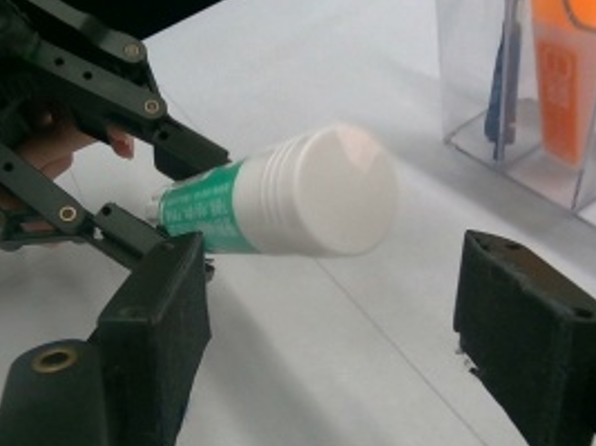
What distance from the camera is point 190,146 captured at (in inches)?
6.68

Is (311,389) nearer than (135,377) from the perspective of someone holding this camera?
No

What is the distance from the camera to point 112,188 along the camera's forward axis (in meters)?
0.33

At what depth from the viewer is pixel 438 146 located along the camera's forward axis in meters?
0.27

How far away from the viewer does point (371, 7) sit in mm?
413

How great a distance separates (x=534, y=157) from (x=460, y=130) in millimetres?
45

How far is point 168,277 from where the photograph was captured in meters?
0.08

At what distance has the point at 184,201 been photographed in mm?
152

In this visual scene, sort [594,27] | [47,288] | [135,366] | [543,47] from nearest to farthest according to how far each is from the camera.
[135,366], [594,27], [543,47], [47,288]

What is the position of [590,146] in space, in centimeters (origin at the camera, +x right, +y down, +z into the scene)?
(11.0, -2.9, 18.5)

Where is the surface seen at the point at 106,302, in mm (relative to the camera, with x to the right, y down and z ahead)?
(-102, 42, 253)

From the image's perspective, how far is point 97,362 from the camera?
0.07m

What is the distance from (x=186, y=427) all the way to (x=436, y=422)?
9.8 centimetres

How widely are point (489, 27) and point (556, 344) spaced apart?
164 mm

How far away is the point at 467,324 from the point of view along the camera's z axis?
0.349ft

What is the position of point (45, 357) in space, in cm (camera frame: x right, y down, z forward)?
(-3.7, 2.0, 6.9)

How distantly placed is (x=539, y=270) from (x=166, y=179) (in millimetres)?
266

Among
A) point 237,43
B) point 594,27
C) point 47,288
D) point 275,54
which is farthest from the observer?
point 237,43

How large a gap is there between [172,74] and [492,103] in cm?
28.5

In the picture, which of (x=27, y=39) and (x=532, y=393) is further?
(x=27, y=39)

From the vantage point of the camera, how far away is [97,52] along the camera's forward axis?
17.1 cm

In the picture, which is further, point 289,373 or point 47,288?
point 47,288

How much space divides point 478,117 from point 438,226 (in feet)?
0.19
